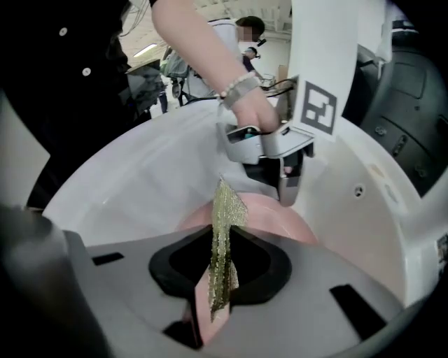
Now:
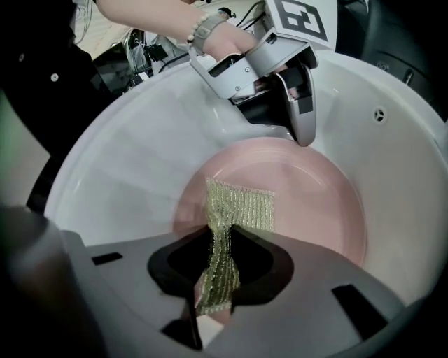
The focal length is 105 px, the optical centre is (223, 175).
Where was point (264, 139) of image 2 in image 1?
[254, 195]
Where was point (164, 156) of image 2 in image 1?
[173, 192]
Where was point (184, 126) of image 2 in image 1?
[194, 167]
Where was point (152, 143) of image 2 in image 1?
[166, 180]
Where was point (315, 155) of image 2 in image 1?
[293, 215]
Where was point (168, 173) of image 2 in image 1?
[172, 207]
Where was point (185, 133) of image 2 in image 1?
[194, 174]
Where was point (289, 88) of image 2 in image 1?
[285, 166]
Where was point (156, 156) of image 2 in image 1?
[167, 192]
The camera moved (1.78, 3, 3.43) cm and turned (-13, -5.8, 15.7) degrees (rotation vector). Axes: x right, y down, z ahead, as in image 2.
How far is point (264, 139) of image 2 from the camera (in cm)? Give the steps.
Same point in image 1: (254, 195)
Lens distortion: small
With the camera's turn undone = (254, 195) rotated by (13, 5.8, -15.7) degrees = (267, 161)
Shift in y = 161 − 139 = 22 px
Pixels from centre = 161 − 175 = -14 px
Depth = (focal length × move down − pixels from centre × move ahead) ÷ shift = (105 × 3 − (-14) × 3.43) ÷ 22 = (315 − (-48.02)) ÷ 22 = 363.02 ÷ 22 = 16.5 cm
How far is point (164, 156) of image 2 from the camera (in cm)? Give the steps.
Same point in image 1: (173, 192)
Lens distortion: too large to triangulate
Estimated depth ≈ 11.0 cm
